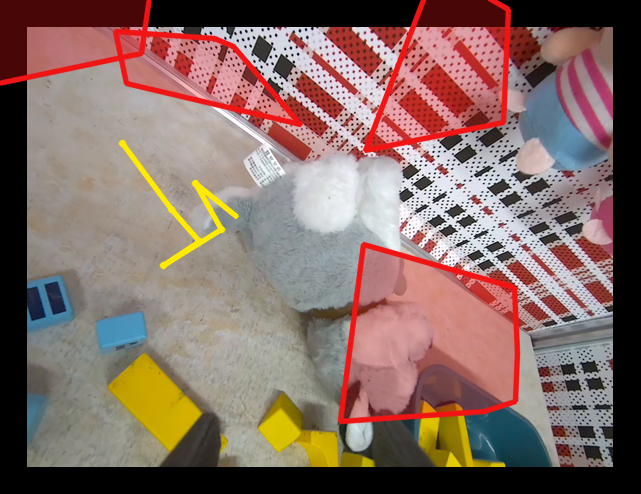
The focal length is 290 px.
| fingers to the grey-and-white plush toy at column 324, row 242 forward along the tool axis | 16 cm |
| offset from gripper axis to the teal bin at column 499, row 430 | right: 27 cm / down: 26 cm |
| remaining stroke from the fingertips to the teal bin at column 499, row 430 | 18 cm |
